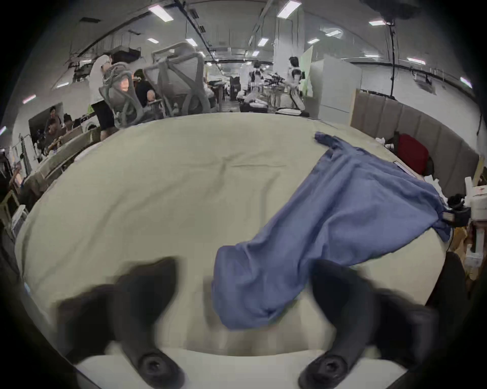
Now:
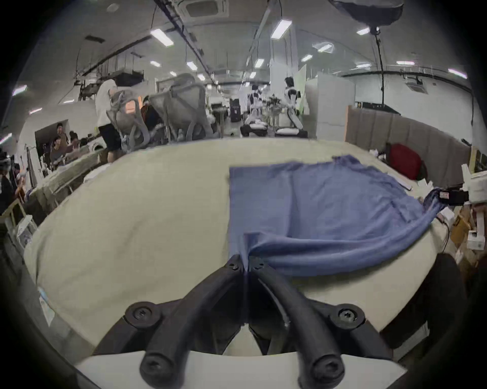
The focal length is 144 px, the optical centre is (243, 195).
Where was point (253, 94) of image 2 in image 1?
[254, 72]
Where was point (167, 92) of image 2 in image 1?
[162, 62]
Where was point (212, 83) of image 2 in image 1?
[212, 61]
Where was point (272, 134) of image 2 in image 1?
[272, 113]
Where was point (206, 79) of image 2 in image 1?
[206, 56]
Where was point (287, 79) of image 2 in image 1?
[291, 58]
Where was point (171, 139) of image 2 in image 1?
[166, 114]
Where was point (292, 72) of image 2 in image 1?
[297, 53]
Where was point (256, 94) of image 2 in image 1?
[257, 72]
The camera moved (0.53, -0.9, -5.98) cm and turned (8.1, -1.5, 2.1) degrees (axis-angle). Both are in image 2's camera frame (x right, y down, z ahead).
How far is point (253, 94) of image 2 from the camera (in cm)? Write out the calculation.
Match in image 1: (254, 72)
Lens distortion: too large to triangulate
Depth by eye ≈ 305.2 cm
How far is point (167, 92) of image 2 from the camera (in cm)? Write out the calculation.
Match in image 1: (162, 62)
Lens distortion: too large to triangulate
Depth by eye ≈ 77.0 cm
